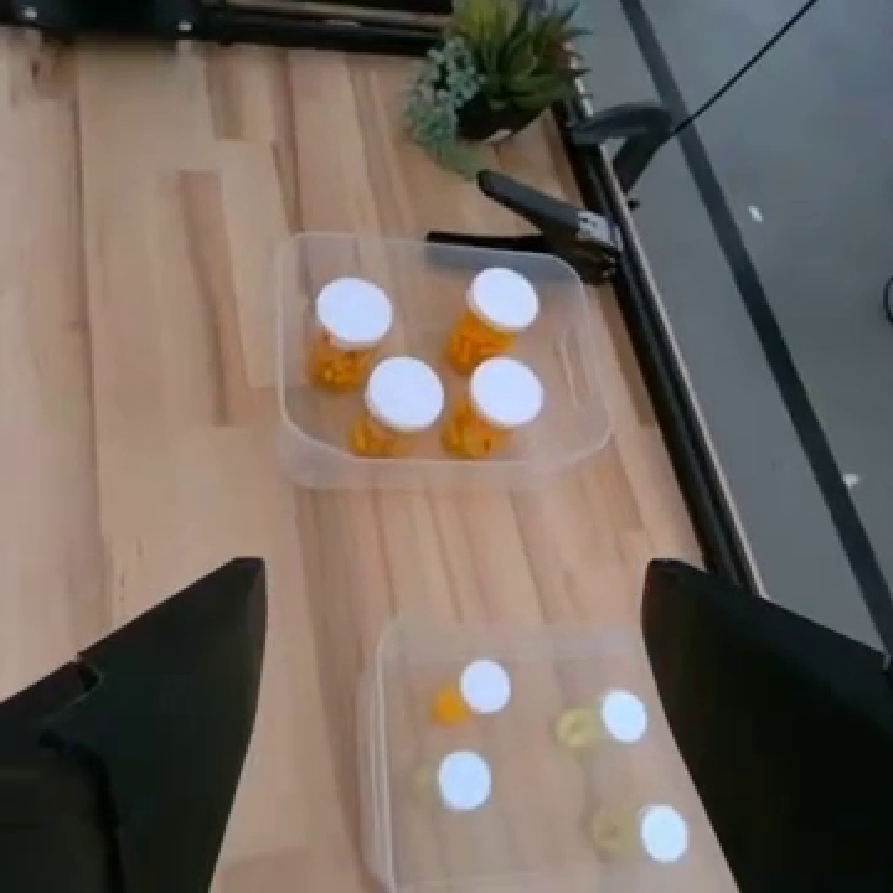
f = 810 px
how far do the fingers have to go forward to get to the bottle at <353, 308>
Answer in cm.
Approximately 37.9 centimetres.
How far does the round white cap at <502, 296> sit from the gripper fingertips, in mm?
Approximately 422 millimetres.
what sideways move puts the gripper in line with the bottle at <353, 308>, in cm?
Left 3.5 centimetres.
